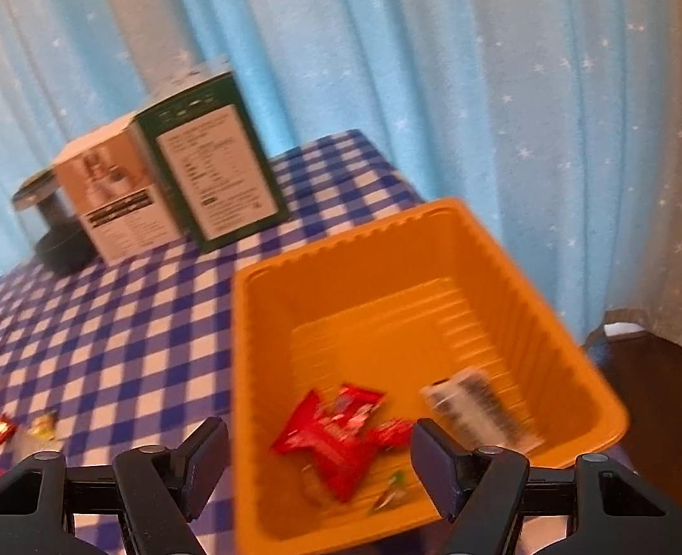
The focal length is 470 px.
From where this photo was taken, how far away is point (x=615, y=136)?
32.0 in

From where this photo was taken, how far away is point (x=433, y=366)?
14.4 in

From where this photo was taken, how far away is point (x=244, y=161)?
21.8 in

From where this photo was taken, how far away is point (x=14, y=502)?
2.6 in

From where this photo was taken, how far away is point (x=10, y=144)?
34.8 in

